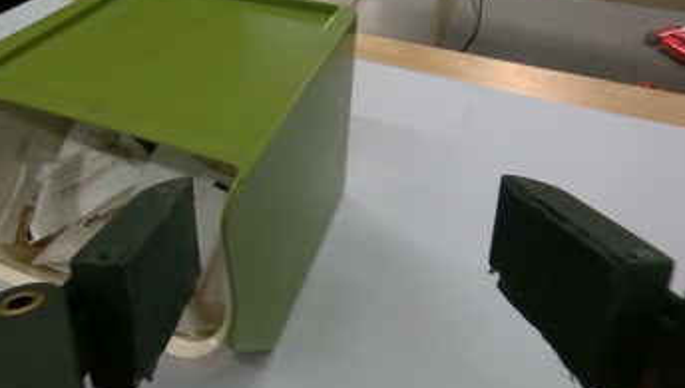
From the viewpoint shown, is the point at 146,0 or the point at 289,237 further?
the point at 146,0

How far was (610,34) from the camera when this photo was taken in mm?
1876

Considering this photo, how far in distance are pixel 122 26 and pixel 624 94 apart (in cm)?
42.9

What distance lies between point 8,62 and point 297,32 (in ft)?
0.398

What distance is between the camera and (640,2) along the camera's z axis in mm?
1334

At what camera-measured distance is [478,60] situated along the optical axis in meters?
0.453

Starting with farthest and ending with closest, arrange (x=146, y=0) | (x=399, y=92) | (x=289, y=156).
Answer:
(x=399, y=92) > (x=146, y=0) > (x=289, y=156)

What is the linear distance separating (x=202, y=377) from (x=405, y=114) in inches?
9.70

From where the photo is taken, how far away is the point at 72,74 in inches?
6.36

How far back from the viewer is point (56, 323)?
0.184ft

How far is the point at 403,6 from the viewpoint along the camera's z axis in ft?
6.469

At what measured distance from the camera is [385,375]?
0.709ft

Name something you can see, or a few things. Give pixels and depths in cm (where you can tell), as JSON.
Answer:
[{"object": "packets", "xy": [76, 186]}, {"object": "green box", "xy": [166, 58], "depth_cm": 17.3}]

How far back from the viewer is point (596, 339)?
7.0 cm

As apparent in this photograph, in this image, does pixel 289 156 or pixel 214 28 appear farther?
pixel 214 28

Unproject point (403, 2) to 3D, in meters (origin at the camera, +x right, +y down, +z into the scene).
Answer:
(0.280, -0.892, 2.005)

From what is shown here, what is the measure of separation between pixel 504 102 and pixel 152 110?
311mm

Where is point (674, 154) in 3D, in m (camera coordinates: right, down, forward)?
(0.245, -0.030, 0.338)
